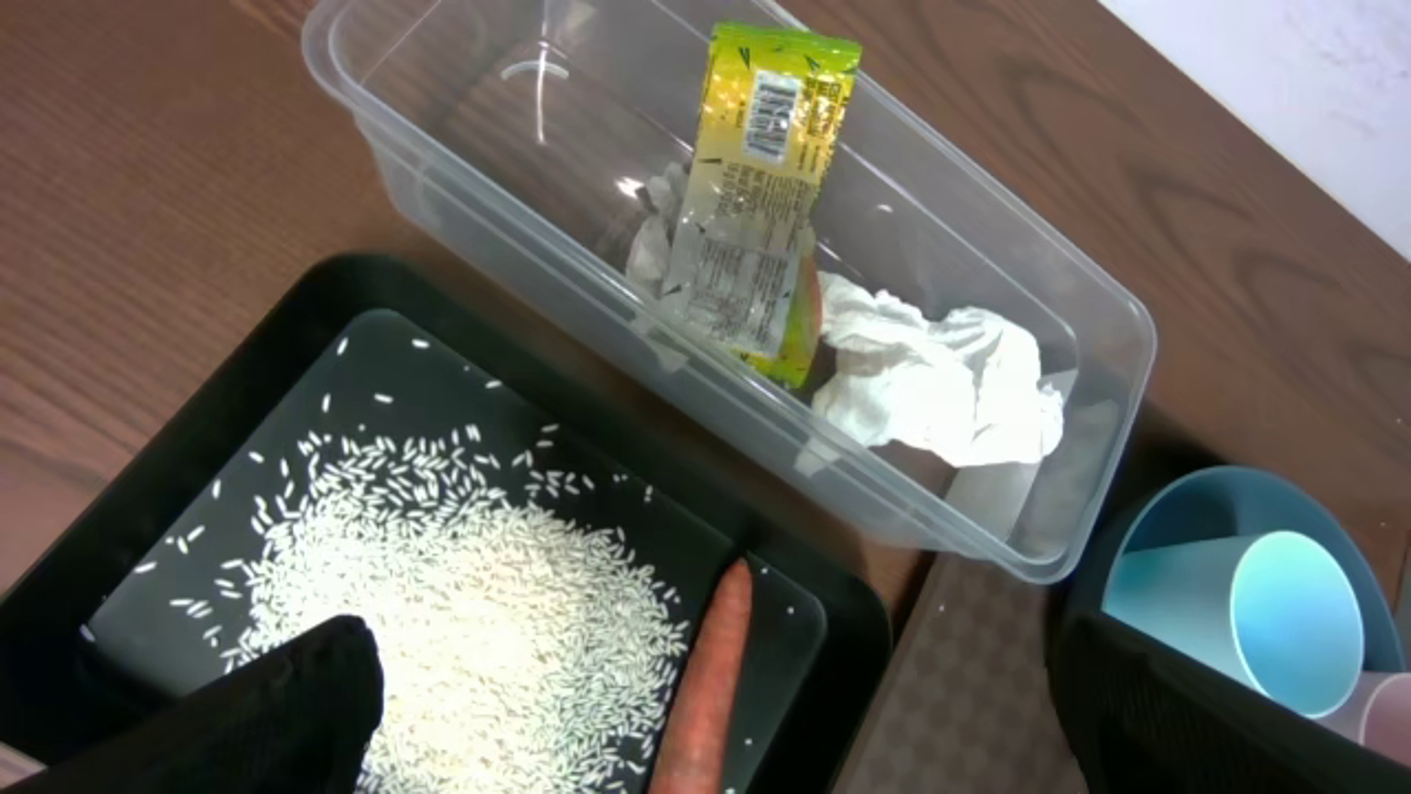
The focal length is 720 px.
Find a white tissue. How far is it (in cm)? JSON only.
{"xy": [933, 387], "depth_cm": 30.6}
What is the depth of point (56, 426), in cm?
25.6
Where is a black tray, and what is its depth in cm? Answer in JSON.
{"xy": [80, 687], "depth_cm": 24.2}
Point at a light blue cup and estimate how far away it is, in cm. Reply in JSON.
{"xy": [1222, 594], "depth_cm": 29.5}
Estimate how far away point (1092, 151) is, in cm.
44.3
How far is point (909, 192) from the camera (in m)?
0.308
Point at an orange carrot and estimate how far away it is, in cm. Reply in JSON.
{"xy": [697, 724], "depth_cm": 28.3}
